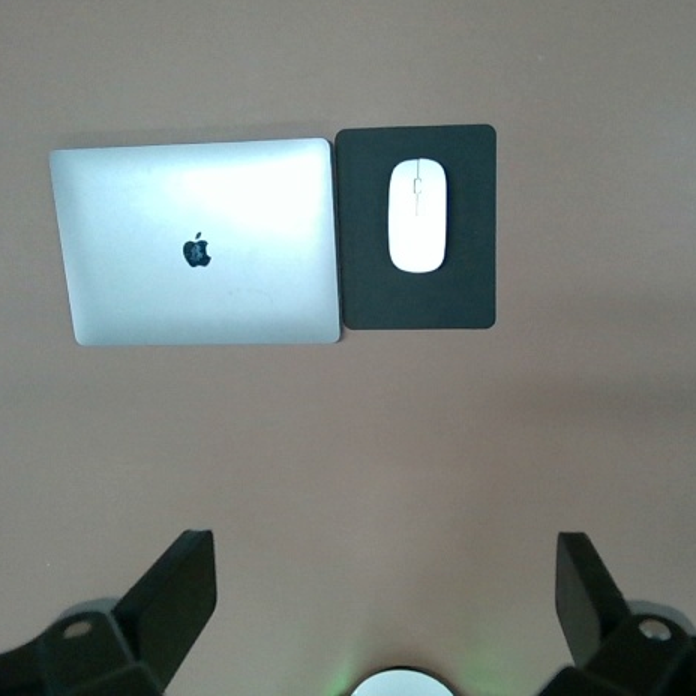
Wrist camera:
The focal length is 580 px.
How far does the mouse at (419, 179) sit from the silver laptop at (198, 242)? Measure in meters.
0.244 m
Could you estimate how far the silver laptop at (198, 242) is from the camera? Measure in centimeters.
About 61.8 cm.
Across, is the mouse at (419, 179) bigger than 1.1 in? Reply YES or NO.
YES.
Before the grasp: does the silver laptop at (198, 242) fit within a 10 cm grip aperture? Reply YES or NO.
NO.
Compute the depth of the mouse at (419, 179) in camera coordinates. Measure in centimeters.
I'd estimate 58.9 cm.
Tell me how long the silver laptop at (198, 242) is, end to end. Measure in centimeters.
I'd guess 30.1 cm.
